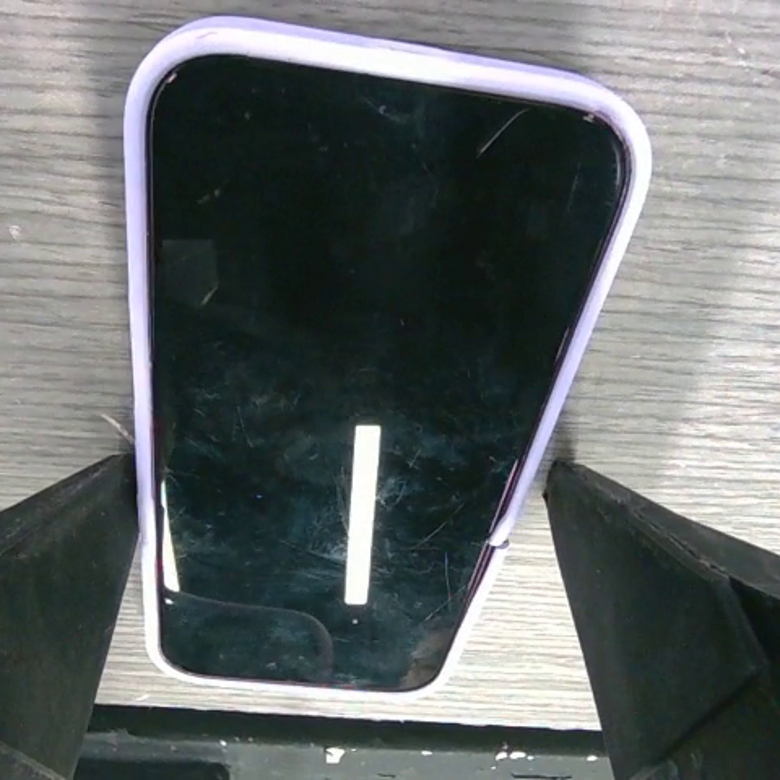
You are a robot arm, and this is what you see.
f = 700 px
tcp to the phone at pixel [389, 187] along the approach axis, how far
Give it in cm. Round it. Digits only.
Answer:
1
